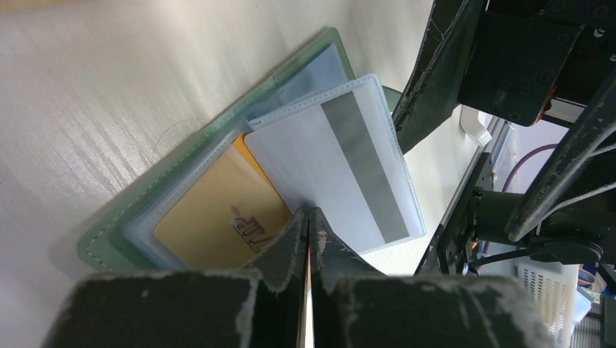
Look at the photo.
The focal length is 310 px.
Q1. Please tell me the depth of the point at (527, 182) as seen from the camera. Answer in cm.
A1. 63.6

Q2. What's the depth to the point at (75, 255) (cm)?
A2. 9.5

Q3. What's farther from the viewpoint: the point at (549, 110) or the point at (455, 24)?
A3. point at (549, 110)

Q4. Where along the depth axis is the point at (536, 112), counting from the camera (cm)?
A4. 15.4

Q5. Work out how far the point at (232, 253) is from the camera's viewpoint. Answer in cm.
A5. 12.1

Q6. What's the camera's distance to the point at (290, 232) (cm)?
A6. 10.7

